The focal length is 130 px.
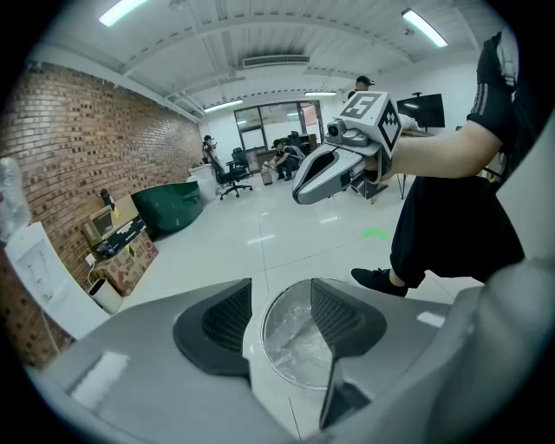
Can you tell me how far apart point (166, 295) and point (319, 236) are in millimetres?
1152

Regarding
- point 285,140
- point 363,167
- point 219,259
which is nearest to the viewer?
point 363,167

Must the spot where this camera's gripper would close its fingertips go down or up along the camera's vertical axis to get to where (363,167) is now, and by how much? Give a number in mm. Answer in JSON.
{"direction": "up", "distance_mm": 119}

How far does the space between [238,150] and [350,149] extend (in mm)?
4936

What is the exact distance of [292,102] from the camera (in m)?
3.809

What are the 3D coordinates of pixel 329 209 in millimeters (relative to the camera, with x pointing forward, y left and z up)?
(1280, -501, 89)

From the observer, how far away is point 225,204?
211.2 centimetres

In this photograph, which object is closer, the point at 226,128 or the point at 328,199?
the point at 328,199

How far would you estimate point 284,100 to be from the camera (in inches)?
142.90

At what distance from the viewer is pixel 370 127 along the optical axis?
11.8 centimetres

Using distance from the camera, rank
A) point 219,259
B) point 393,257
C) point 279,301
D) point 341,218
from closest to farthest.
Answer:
point 279,301, point 393,257, point 219,259, point 341,218

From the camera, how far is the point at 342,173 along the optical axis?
14.9cm

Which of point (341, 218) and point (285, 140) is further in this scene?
point (285, 140)

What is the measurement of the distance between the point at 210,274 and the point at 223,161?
14.872ft

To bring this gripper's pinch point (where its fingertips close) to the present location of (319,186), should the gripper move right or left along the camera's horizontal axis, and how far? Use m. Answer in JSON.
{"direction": "right", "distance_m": 0.041}

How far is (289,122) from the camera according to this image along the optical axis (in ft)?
13.627

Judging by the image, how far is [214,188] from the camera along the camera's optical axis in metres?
2.720

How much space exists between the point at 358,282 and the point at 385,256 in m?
0.297

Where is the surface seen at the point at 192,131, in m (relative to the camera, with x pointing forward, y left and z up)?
(3.172, 2.686, 2.691)

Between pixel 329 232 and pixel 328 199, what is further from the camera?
pixel 328 199

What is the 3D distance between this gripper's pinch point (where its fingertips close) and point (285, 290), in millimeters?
240

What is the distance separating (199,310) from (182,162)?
11.671 feet

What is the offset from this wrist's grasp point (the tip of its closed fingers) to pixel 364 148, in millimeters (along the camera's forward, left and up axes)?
(29, -101, 143)

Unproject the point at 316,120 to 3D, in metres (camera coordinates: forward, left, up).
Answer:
(4.189, -1.410, 3.727)

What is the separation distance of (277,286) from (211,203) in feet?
7.413

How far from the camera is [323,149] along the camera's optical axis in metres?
0.198

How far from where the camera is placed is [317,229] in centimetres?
101.8
